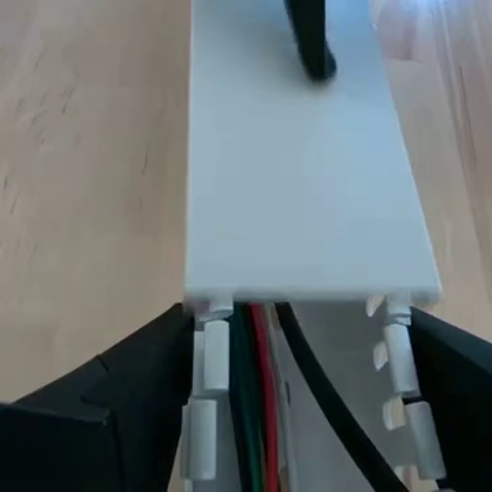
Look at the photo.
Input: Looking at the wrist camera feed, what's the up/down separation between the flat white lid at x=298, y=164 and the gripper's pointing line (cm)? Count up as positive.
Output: 3.9
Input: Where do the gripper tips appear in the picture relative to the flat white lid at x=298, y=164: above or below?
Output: below
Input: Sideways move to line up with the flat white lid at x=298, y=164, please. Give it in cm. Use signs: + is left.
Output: -0.3
